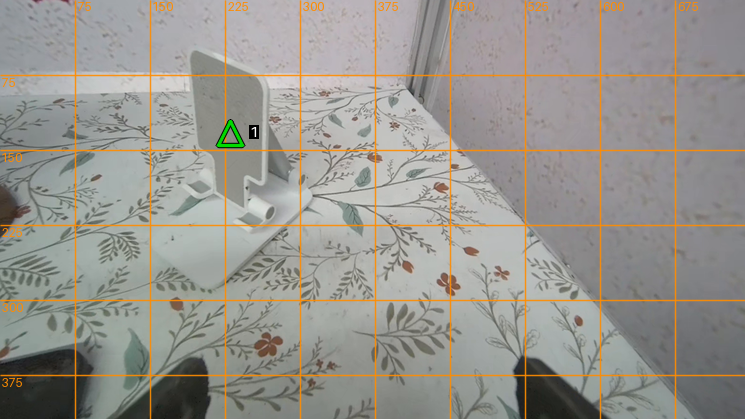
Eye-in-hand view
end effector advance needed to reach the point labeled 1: 14 centimeters
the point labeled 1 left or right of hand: Left
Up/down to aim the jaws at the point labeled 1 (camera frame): Up
